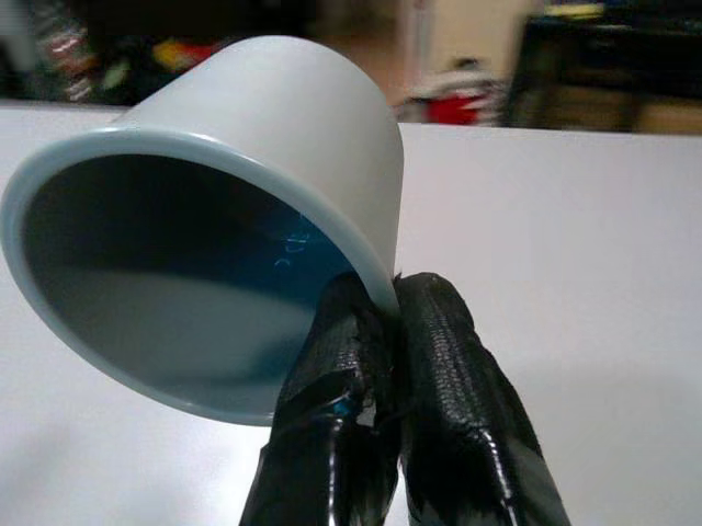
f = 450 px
Measured from the camera, the cup at (231, 219) is 14.8 centimeters away.
The camera is separated from the surface at (286, 135) by 8.0 centimeters.
Checking the surface at (342, 75) against the surface at (47, 218), the one with less depth is the surface at (47, 218).
The surface at (328, 80) sits deeper in the scene than the surface at (448, 391), by 4.8 centimeters.
Of the surface at (188, 83) and the surface at (416, 341), the lower depth value goes to the surface at (416, 341).
The direct distance between the cup at (231, 219) and the surface at (286, 135) works out to 7.4 centimeters.
